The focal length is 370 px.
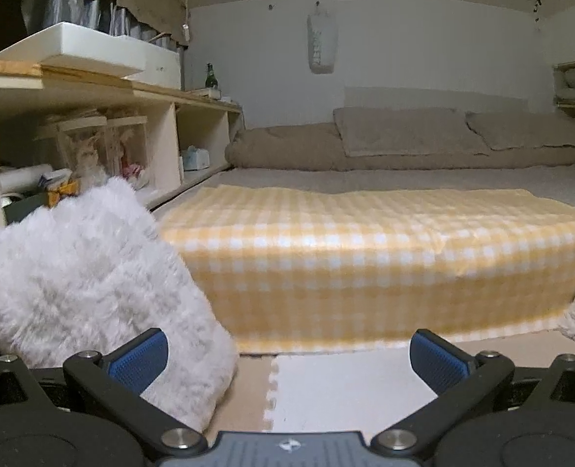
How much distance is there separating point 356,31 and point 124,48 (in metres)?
1.599

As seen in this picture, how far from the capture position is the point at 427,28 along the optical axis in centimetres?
174.5

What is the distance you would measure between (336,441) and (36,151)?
832 mm

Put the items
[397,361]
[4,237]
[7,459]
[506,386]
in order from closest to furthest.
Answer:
[7,459] < [506,386] < [4,237] < [397,361]

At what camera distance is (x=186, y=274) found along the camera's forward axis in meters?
0.556

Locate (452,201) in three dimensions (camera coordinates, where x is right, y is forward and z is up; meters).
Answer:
(0.426, 0.884, 0.086)

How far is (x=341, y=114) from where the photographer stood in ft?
5.938

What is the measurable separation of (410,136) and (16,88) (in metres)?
1.622

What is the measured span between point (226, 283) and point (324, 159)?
1125mm

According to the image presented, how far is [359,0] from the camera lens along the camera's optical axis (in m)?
1.720

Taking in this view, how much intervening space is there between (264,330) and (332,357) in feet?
0.445

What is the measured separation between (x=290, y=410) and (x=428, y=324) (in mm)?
302

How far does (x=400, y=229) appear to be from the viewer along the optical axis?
606mm

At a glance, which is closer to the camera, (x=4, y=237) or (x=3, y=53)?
(x=4, y=237)

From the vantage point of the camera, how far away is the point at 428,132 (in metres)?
1.677

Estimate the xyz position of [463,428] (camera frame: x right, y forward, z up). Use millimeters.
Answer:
(34, 58, -38)

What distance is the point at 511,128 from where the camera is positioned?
1633mm

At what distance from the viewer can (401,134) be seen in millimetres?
1661

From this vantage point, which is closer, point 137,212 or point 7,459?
point 7,459

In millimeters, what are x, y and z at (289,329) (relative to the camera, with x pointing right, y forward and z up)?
(4, 658, -176)

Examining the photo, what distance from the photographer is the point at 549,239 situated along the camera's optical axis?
558mm

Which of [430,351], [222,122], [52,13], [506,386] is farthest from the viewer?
[222,122]

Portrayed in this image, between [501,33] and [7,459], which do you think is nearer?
[7,459]
